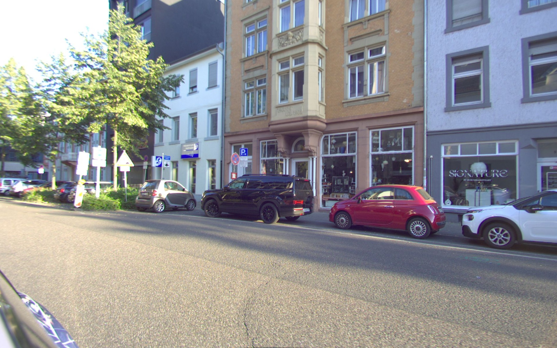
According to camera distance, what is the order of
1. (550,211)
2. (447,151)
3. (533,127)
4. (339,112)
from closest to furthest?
(550,211) < (533,127) < (447,151) < (339,112)

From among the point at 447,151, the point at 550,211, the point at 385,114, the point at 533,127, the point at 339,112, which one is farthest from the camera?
the point at 339,112

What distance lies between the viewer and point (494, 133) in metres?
10.4

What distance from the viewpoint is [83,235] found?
24.3ft

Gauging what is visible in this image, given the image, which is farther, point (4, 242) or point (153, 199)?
point (153, 199)

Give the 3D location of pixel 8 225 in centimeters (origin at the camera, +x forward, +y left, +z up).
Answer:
(897, 824, -159)

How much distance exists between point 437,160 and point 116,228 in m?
11.7

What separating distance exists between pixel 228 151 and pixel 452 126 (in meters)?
12.4

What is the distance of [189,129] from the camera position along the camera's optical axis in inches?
845

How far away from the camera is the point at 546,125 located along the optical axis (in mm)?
9618

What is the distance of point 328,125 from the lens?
14.4 metres

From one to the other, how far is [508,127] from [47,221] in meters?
16.3

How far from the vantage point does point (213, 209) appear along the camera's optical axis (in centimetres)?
1161

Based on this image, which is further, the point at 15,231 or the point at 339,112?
the point at 339,112

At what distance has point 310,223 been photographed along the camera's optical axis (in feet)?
36.4

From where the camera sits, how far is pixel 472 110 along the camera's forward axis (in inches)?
428

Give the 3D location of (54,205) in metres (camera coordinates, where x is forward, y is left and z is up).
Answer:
(17.93, 13.63, -1.95)

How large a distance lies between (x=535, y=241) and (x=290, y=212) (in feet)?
20.7

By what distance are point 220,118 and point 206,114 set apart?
149 cm

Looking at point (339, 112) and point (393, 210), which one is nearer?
point (393, 210)

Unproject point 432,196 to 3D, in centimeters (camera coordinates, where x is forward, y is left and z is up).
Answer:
(852, -466, -66)

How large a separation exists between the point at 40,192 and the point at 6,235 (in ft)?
60.8

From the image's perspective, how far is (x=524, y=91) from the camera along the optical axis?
32.8 feet
